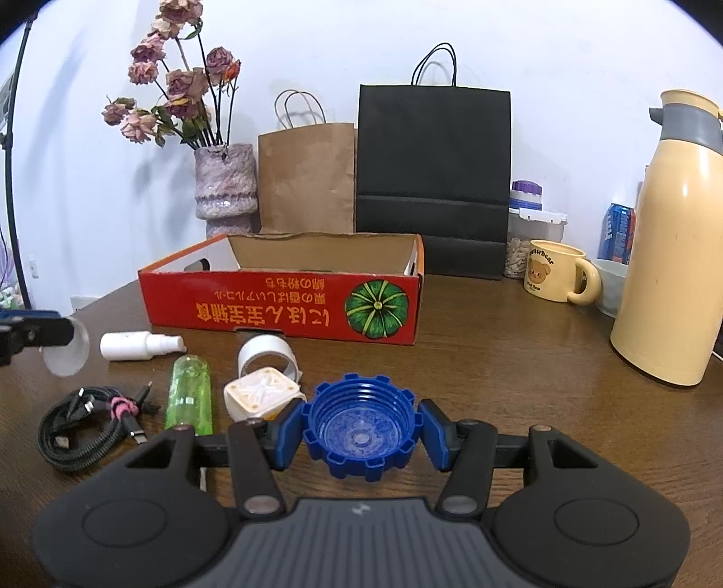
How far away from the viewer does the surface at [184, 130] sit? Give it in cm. 52.5 cm
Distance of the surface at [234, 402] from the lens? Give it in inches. 7.7 in
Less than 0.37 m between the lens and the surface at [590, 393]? yes
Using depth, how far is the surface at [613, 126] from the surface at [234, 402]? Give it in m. 0.797 m
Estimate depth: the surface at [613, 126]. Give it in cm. 45.3 cm
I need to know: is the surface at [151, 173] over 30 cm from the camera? yes
